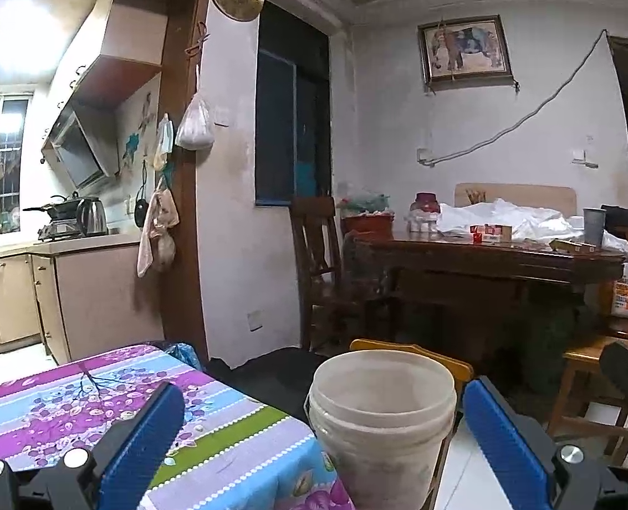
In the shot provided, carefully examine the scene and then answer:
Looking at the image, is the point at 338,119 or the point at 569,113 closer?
the point at 569,113

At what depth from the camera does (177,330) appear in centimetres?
146.1

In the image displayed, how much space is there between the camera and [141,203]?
158.0 centimetres

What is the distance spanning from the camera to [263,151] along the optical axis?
1740 mm

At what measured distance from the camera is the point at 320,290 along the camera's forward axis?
1.927 m

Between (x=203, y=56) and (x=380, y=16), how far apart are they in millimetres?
1576

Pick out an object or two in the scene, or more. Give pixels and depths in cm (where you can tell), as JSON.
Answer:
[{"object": "wooden chair", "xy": [439, 465]}, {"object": "floral tablecloth", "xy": [75, 414], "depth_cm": 41.1}]

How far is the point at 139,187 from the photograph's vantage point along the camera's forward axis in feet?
5.345

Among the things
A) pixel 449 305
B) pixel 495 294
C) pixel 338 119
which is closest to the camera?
pixel 495 294

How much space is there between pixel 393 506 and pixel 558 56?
7.751 feet

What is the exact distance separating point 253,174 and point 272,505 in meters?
1.481

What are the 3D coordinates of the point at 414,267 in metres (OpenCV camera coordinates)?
(0.290, 0.034, 0.949)

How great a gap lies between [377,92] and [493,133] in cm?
88.0

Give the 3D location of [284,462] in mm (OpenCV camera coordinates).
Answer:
(-38, 253, 361)

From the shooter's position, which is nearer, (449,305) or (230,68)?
(449,305)

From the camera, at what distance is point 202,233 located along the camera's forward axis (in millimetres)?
1385

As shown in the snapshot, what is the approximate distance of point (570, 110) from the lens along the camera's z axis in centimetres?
143.0

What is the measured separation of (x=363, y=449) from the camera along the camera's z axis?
0.414m
